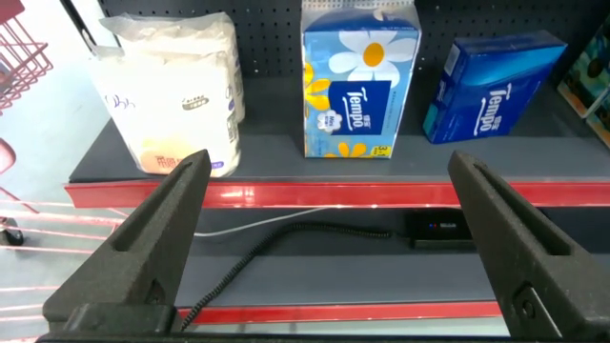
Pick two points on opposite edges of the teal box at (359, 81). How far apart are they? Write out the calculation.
Physical span ≈ 13.1 cm
Edges: (303, 83), (410, 81)
Span in the image = sqrt((410 - 303)^2 + (83 - 81)^2) = 107 px
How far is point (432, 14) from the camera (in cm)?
56.5
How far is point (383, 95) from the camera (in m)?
0.40
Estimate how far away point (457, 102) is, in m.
0.45
